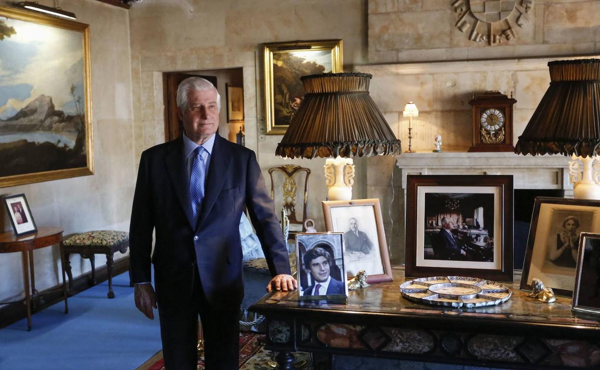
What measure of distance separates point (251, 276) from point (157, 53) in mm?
4396

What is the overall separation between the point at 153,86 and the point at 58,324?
3.78 m

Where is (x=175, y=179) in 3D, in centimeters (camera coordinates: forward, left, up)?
(257, 52, 2)

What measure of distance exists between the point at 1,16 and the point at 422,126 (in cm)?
476

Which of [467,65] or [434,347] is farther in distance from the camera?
[467,65]

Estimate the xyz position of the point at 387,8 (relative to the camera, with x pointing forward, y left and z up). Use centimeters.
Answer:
(743, -107, 214)

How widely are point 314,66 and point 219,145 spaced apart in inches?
210

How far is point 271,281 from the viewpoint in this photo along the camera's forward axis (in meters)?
2.51

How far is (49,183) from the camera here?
267 inches

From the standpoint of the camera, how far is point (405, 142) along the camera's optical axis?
758cm

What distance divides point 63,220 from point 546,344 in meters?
6.14

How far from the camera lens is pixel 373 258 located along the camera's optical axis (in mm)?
2646

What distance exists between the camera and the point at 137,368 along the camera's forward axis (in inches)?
185

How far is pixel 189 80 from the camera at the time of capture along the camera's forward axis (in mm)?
2525

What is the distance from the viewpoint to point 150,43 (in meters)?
8.46

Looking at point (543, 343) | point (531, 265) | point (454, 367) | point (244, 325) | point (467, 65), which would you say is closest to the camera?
point (543, 343)

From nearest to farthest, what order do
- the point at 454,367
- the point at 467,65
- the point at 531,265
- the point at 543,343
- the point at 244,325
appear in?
the point at 543,343
the point at 531,265
the point at 454,367
the point at 244,325
the point at 467,65

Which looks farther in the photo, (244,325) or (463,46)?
(463,46)

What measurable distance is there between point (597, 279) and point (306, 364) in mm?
2596

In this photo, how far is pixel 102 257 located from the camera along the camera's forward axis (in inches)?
305

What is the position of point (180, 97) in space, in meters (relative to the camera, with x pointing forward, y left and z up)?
(2.51, 0.49, 0.36)

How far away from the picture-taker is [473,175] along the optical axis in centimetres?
259
